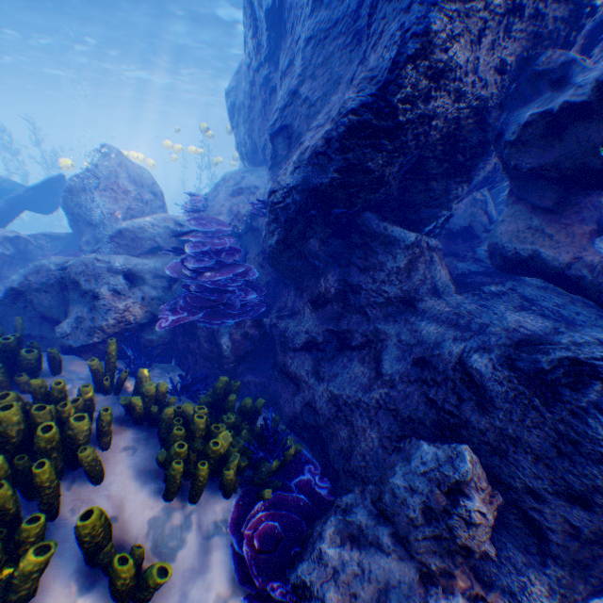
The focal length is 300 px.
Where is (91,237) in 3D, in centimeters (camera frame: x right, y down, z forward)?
(-629, -191, 905)

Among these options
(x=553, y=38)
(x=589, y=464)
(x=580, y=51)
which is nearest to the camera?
(x=589, y=464)

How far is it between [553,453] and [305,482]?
246 centimetres

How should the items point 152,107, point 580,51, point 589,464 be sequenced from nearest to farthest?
point 589,464 < point 580,51 < point 152,107

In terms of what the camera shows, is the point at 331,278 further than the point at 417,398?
Yes

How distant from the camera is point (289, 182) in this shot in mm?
3863

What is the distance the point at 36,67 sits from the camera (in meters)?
25.2

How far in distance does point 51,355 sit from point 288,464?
3426 mm

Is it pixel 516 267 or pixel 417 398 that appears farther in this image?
pixel 516 267

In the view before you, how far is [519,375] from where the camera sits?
9.04ft

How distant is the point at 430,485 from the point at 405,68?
366 centimetres

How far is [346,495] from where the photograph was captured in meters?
2.86

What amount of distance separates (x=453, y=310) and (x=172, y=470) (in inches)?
136

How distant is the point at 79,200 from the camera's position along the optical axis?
8.94m

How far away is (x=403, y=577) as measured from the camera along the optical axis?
231cm

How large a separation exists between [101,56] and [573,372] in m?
32.0

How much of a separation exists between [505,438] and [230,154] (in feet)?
138

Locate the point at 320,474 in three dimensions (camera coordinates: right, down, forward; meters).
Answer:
(0.25, 2.27, 3.96)

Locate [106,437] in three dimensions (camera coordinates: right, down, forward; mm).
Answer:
(-2034, 1423, 3152)

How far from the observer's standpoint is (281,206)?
4062mm

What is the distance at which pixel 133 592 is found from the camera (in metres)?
2.18

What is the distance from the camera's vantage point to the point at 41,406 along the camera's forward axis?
110 inches

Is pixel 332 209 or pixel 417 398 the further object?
pixel 332 209
